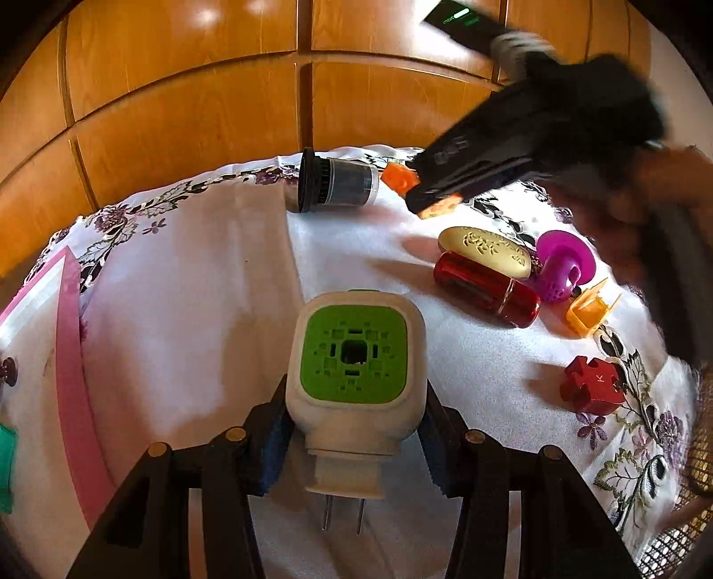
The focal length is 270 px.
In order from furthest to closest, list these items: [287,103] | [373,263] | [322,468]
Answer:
[287,103] → [373,263] → [322,468]

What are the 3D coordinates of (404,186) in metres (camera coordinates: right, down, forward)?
(0.040, -0.102, 0.204)

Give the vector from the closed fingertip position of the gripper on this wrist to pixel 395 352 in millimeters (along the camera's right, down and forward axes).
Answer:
(14, -21, -40)

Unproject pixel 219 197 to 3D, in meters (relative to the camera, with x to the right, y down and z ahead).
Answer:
(-0.140, -0.119, 0.244)

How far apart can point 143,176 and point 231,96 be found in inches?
7.35

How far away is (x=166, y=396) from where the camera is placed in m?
0.11

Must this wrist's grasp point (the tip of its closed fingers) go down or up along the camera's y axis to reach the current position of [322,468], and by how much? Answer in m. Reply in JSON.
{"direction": "down", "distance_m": 0.019}

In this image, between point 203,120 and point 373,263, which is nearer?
point 373,263

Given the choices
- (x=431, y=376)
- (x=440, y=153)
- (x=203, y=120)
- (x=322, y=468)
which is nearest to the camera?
(x=322, y=468)

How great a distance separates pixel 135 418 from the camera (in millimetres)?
95

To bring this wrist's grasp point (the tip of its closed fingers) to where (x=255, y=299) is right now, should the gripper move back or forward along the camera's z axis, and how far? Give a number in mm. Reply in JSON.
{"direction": "forward", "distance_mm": 25}

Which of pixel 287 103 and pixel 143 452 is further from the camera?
pixel 287 103

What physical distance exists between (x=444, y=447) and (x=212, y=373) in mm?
109

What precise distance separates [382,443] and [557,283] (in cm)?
16.8

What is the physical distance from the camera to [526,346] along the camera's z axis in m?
0.15

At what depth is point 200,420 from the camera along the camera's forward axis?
0.10 m

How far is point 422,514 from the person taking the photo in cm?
8.5

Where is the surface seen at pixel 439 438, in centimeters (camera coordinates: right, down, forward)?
(2.6, 3.9, 7.6)

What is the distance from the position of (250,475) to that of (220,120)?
0.44 metres

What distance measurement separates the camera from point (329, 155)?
336mm

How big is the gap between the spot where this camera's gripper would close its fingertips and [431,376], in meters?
0.04

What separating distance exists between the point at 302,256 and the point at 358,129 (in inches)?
13.58

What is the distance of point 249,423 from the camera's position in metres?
0.08

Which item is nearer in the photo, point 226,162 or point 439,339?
point 439,339

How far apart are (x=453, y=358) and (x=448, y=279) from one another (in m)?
0.05

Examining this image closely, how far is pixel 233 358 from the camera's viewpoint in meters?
0.13

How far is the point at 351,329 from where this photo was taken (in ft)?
0.31
